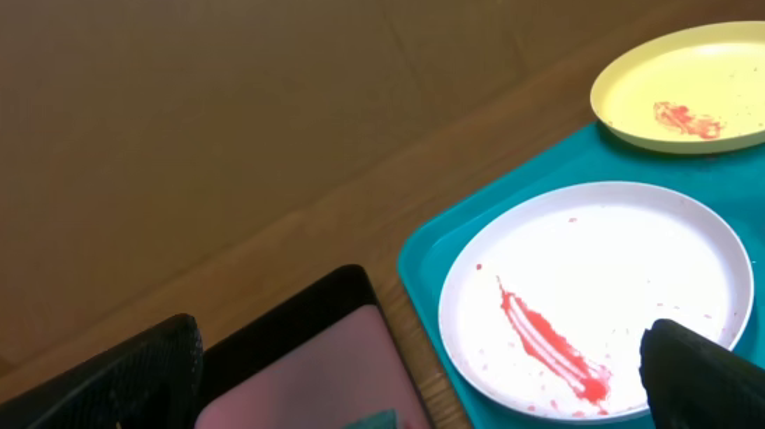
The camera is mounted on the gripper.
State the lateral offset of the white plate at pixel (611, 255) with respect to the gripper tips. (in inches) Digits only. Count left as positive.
-5.1
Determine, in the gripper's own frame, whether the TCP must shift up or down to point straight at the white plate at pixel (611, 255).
down
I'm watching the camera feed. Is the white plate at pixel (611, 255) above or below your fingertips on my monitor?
above
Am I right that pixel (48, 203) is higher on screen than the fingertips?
yes
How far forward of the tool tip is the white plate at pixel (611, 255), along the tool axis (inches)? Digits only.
7.3
